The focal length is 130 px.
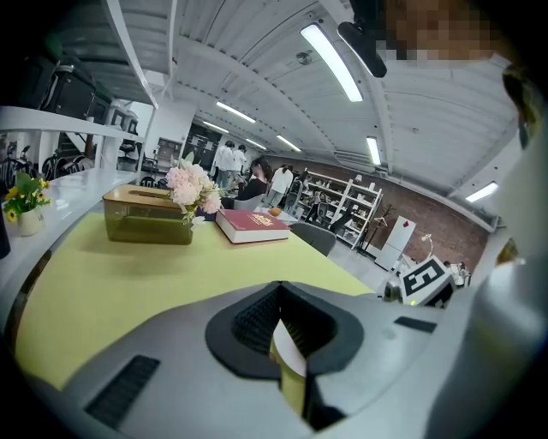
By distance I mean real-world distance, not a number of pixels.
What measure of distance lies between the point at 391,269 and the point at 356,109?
3939 millimetres

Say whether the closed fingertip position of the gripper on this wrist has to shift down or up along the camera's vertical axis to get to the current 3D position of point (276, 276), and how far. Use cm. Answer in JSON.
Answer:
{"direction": "down", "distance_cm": 9.5}

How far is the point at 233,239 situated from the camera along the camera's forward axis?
0.366 meters

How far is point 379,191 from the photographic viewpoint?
2990 millimetres

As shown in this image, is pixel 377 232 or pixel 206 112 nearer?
pixel 377 232

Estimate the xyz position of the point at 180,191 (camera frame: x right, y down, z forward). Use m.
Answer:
(-0.164, -0.046, 0.192)

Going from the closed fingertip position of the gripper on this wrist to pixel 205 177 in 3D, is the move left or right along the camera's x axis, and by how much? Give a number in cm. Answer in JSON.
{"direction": "left", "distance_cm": 16.8}

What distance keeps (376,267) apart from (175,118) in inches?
307.32

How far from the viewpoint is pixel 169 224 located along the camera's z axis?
0.778 feet

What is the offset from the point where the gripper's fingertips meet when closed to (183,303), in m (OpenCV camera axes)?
(-0.153, 0.081, 0.048)

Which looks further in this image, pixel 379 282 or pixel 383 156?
pixel 383 156

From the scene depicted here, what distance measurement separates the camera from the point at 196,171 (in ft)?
0.798

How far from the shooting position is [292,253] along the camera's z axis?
458 millimetres

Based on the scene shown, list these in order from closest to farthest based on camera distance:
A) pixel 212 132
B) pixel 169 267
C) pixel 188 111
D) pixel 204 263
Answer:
pixel 169 267 → pixel 204 263 → pixel 188 111 → pixel 212 132

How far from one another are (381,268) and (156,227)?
4.419m

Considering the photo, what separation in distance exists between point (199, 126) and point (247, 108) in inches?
110.66

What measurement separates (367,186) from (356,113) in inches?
100.02

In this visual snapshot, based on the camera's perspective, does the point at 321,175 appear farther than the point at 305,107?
Yes

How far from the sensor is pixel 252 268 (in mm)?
307

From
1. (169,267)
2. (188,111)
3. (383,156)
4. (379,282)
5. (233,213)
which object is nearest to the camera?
(169,267)

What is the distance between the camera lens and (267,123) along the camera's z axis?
385.3 cm

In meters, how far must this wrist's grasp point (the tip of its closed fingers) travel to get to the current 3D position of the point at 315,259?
0.408

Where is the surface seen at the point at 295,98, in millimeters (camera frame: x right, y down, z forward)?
(440, -2564, 2154)

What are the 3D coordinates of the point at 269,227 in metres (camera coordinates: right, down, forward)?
(-0.021, 0.034, 0.470)

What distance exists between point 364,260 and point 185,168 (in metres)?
4.088

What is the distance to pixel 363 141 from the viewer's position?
2.651m

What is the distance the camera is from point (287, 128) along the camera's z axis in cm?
377.0
